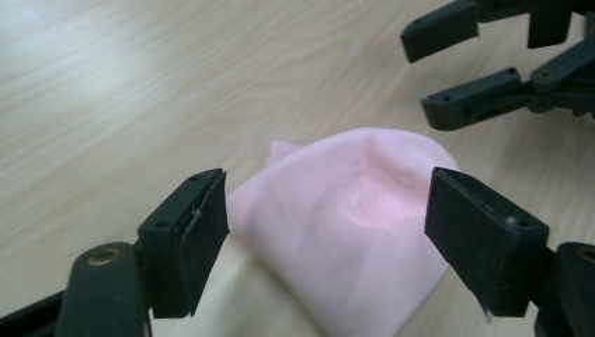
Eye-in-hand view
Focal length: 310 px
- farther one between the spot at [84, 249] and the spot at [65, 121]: the spot at [65, 121]
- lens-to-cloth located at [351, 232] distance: 13.2 cm
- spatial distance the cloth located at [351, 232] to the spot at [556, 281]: 7.7 cm
